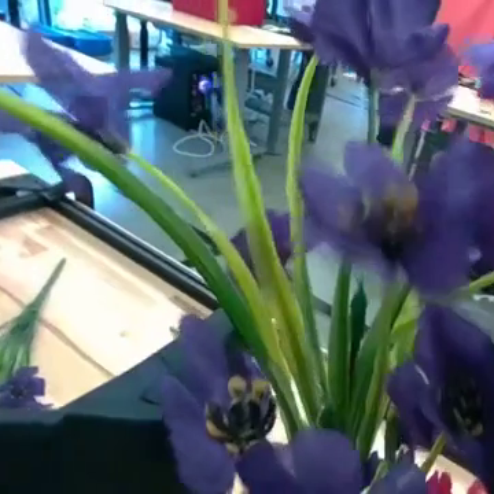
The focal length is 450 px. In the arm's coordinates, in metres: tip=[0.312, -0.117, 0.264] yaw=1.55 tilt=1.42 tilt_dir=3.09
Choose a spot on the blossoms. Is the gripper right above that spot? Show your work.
Blossoms: pixel (398, 218)
Spot straight below the gripper: below the picture
Gap right in the picture ≈ -0.002 m
Gap up in the picture ≈ -0.017 m (measured in the arm's xy plane; from this camera angle, the point appears above the landing spot)
Picture right, in the arm's axes = (cos(yaw), sin(yaw)) = (cos(1.55), sin(1.55)) = (0.021, 1.000)
Picture up, in the arm's axes = (-sin(yaw), cos(yaw)) = (-1.000, 0.021)
Move = gap right × picture right + gap up × picture up = -0.002 × (0.021, 1.000) + (-0.017) × (-1.000, 0.021) = (0.017, -0.002) m
New position = tip + move = (0.312, -0.117) + (0.017, -0.002) = (0.329, -0.119) m
Distance to move = √(0.017² + (-0.002)²) = 0.017 m
Lined up (within 0.02 m)? 0.017 < 0.02, so yes
